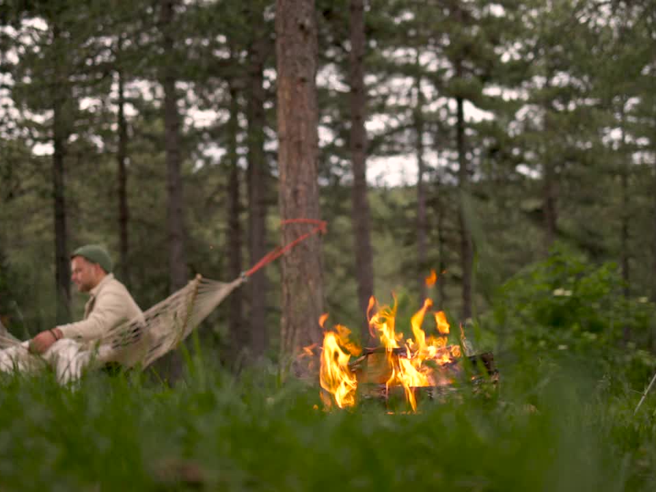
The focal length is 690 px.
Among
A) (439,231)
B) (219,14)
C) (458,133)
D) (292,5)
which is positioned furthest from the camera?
(439,231)

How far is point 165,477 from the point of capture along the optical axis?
1.43m

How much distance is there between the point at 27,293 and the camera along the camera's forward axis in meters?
13.2

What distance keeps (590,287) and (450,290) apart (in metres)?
23.6

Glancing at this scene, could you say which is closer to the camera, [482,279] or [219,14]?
[482,279]

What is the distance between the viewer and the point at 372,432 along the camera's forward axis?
5.47 feet

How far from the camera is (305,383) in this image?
252 centimetres

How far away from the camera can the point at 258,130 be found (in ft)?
42.0

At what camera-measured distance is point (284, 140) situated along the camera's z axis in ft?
21.0

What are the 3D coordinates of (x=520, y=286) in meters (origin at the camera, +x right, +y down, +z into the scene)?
(2.46, 0.52, 8.79)

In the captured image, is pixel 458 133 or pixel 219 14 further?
pixel 458 133

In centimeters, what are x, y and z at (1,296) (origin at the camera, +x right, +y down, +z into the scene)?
(-635, 99, 1335)

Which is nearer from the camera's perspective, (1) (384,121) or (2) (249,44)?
(2) (249,44)

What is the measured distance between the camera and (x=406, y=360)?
3.19 meters

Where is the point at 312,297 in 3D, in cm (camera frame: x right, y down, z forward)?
(-14, 49, 647)

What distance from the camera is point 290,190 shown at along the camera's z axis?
6.41 metres

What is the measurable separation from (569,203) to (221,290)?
1967cm

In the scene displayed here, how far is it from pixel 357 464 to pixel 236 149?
1310 centimetres

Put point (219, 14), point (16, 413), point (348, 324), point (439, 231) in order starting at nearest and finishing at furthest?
point (16, 413)
point (348, 324)
point (219, 14)
point (439, 231)

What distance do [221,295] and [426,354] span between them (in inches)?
85.0

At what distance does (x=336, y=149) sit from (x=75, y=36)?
730 cm

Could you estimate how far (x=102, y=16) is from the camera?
1080 centimetres

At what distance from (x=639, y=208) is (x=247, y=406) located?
20380mm
